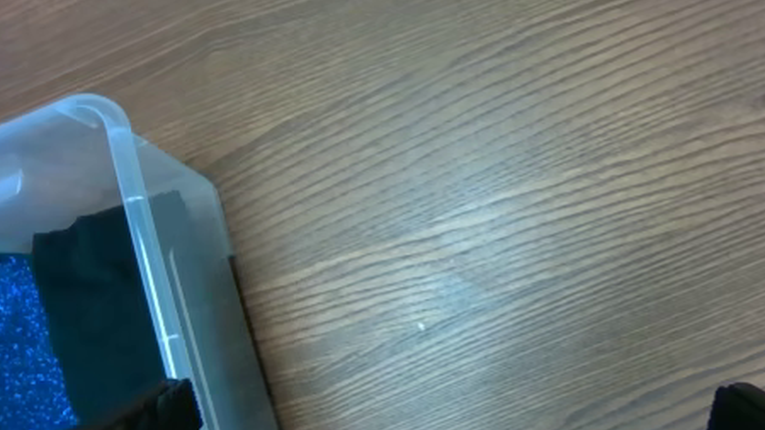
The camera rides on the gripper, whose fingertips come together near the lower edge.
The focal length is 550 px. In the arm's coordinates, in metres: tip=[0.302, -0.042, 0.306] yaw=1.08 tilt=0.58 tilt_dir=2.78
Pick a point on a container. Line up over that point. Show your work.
Container: pixel (55, 167)
Spot straight below the gripper: (487, 319)
Error right in the image ≈ -0.288 m
Error up in the image ≈ 0.099 m
Image right, in the arm's axes = (cos(yaw), sin(yaw)) = (cos(1.08), sin(1.08)) = (0.471, 0.882)
Image up, in the arm's axes = (-sin(yaw), cos(yaw)) = (-0.882, 0.471)
Move = error right * image right + error up * image up = -0.288 * (0.471, 0.882) + 0.099 * (-0.882, 0.471) = (-0.223, -0.207) m
Goal = tip + move = (0.302, -0.042) + (-0.223, -0.207) = (0.079, -0.249) m
Distance to move = sqrt((-0.223)^2 + (-0.207)^2) = 0.304 m
Lined up before the move (within 0.02 m)? 0.304 >= 0.02, so no
